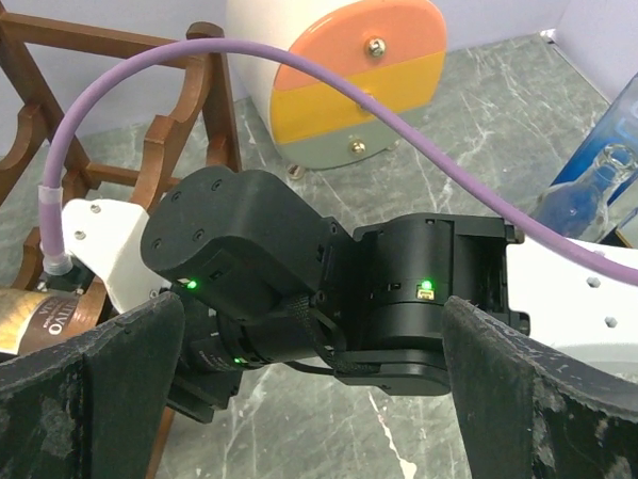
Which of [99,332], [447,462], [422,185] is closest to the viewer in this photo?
[99,332]

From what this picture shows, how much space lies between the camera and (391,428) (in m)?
0.49

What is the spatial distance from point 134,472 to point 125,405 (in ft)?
0.07

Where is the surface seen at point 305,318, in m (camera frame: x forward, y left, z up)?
(0.214, 0.006, -0.037)

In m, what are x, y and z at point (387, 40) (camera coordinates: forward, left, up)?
(0.497, -0.074, 0.215)

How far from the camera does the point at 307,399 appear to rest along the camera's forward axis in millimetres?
498

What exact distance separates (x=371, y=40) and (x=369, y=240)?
31.5 centimetres

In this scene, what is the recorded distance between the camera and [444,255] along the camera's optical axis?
220 mm

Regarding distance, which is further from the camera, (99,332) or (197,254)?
(197,254)

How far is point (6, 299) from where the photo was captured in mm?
246

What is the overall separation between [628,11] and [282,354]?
0.86 meters

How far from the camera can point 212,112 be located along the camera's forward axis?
1.543 feet

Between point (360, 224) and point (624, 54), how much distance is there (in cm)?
58.5

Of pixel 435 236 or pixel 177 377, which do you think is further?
pixel 177 377

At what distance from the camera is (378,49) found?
1.595 feet

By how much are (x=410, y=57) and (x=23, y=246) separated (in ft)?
1.62

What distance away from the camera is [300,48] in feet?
1.52

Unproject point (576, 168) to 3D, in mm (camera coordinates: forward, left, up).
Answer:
(464, -265, 73)

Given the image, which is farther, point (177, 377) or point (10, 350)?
point (177, 377)

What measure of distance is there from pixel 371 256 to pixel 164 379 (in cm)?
13.6

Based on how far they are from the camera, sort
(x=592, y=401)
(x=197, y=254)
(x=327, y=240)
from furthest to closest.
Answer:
(x=327, y=240)
(x=197, y=254)
(x=592, y=401)

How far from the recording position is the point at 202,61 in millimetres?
393

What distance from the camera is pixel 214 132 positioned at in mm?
492
